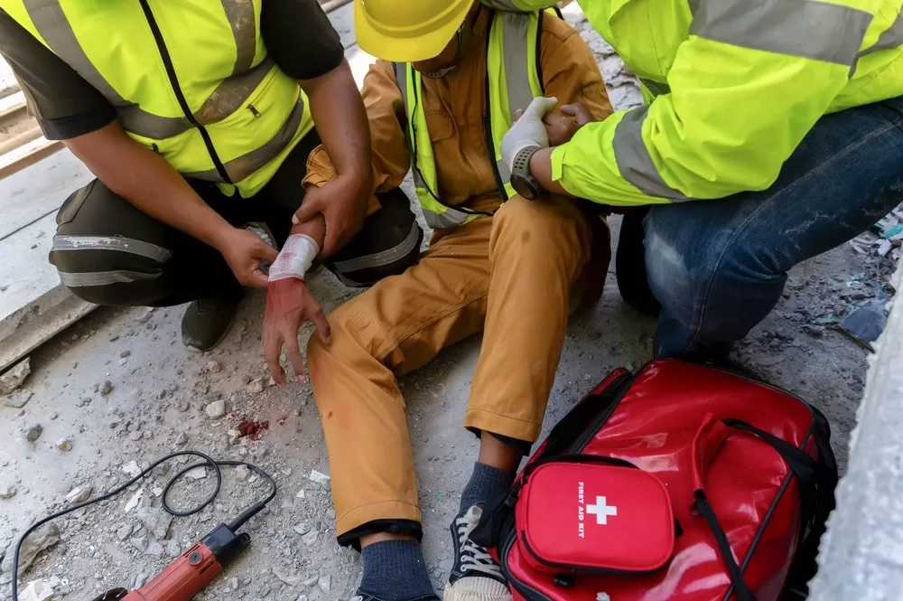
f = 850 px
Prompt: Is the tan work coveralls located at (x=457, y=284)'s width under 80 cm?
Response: yes

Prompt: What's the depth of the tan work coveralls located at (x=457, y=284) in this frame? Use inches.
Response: approximately 68.6 in

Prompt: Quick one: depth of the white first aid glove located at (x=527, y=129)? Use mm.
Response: approximately 1493 mm

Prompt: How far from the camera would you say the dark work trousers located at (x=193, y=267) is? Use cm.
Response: approximately 182.0 cm

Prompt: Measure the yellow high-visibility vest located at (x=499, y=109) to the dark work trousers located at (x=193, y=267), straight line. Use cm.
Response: approximately 73.4 cm

